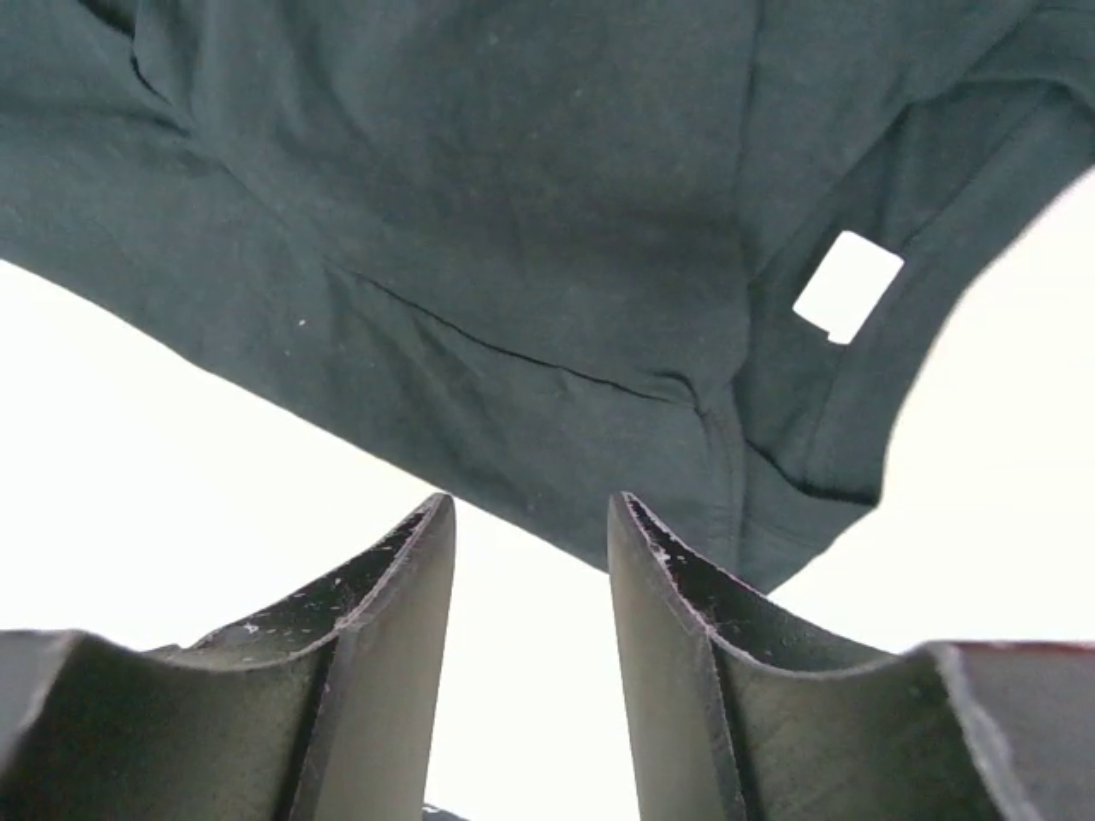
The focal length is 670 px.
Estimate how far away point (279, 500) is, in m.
0.294
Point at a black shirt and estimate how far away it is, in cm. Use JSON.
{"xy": [515, 224], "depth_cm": 23.7}
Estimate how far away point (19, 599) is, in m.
0.334
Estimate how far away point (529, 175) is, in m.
0.231
